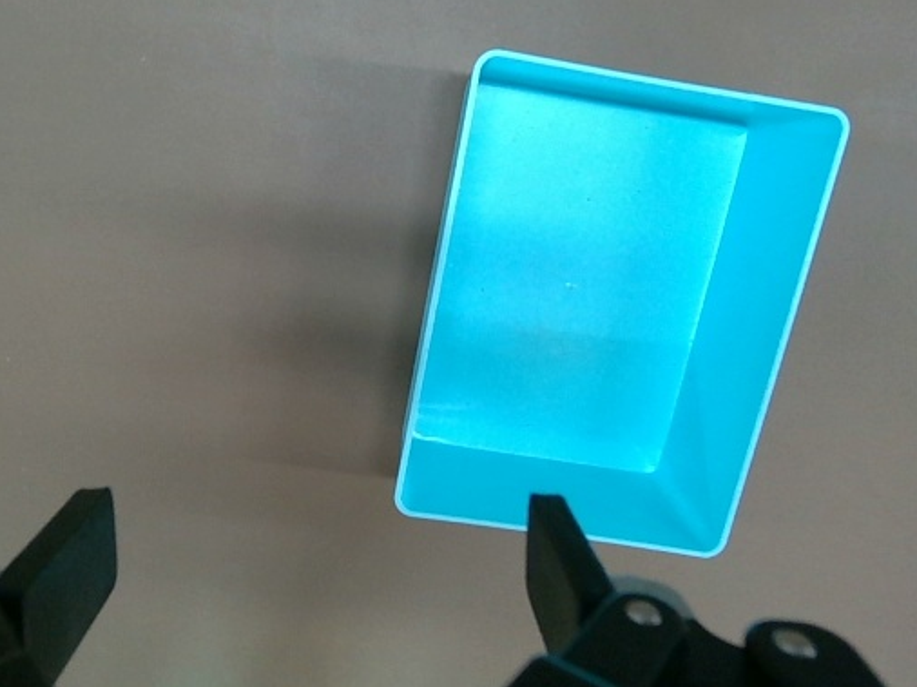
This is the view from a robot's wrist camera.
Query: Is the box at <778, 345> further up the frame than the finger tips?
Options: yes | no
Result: yes
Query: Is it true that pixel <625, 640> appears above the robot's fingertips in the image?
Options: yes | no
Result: no
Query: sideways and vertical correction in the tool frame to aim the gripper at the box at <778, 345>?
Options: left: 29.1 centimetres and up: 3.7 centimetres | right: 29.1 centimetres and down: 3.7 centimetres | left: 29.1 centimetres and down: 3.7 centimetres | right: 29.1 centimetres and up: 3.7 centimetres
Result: right: 29.1 centimetres and down: 3.7 centimetres
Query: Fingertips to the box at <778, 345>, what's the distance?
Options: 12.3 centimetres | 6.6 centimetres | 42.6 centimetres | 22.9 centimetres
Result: 42.6 centimetres
